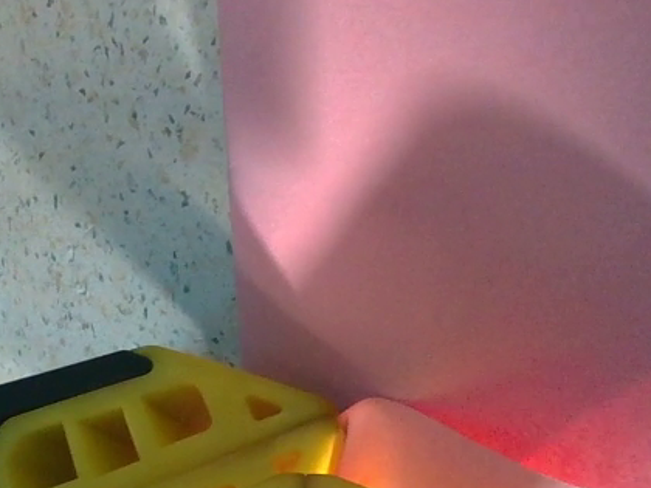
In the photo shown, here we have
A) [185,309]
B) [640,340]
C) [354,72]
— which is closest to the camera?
[640,340]

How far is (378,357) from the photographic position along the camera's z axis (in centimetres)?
11.2

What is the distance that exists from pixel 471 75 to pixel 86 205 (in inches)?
4.53

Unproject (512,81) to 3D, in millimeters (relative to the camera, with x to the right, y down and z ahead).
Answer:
(27, -24, 91)

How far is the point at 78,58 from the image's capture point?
15.8cm

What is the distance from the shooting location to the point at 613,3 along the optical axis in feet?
0.269

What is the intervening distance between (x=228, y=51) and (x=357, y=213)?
44mm

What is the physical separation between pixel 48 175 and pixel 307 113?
100 mm

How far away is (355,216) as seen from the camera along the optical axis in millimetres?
111

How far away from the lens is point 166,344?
15.3 centimetres

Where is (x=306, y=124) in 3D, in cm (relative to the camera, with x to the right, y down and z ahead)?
(-0.4, -2.2, 11.5)

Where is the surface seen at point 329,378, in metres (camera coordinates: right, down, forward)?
(0.001, 0.027, 0.120)

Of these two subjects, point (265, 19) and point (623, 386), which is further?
point (265, 19)

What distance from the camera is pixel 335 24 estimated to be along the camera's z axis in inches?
4.26

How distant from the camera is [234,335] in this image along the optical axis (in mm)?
136

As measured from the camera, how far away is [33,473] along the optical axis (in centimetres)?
9.7

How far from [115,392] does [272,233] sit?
4.4 centimetres

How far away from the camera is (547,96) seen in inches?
3.47

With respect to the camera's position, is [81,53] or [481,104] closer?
[481,104]

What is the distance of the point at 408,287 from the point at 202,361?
0.132 feet

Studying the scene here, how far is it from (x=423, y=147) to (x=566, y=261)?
29 mm

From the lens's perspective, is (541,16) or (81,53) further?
(81,53)

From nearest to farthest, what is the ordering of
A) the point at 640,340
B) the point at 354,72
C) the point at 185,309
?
the point at 640,340 → the point at 354,72 → the point at 185,309
